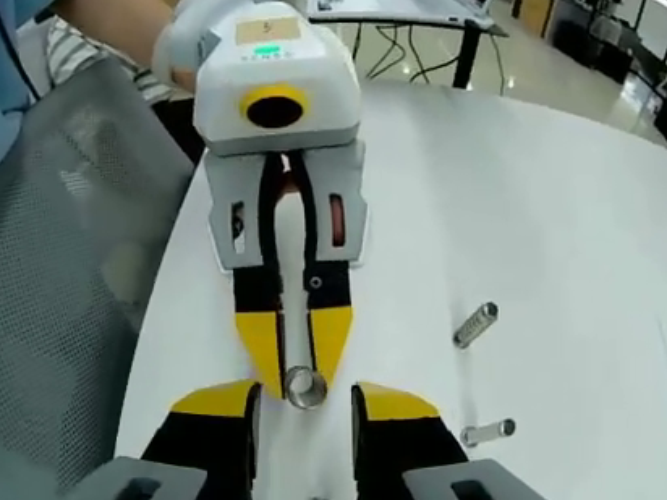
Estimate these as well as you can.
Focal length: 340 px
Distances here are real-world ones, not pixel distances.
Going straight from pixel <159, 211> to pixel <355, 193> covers 24.6 cm.
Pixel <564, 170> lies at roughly 41.6 cm from the camera.
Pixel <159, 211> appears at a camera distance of 32.0 cm.
